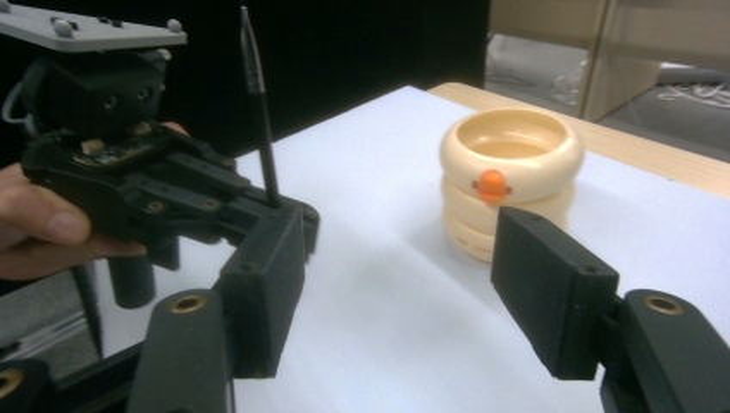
distance between the spot at pixel (x=436, y=66) and the spot at pixel (x=691, y=23) (inches) = 33.2
more remote of the spot at pixel (x=710, y=181) and the spot at pixel (x=371, y=363) = spot at pixel (x=710, y=181)
depth of the spot at pixel (x=433, y=119) (inches) = 20.4
the spot at pixel (x=434, y=160) observed depth (inches) = 17.2
estimated depth of the spot at pixel (x=436, y=66) (inches) = 43.5
